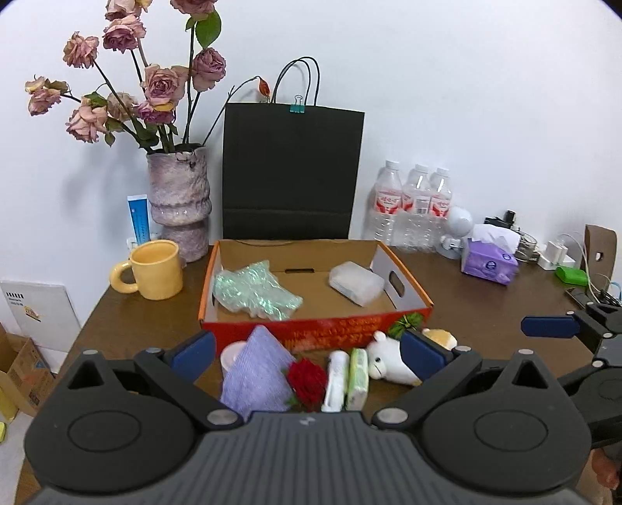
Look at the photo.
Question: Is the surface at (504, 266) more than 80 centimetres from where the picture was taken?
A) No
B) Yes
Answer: A) No

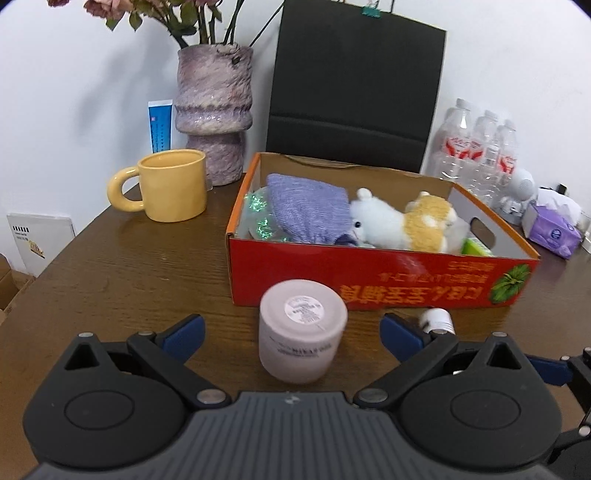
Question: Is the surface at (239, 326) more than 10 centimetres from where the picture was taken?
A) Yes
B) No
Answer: A) Yes

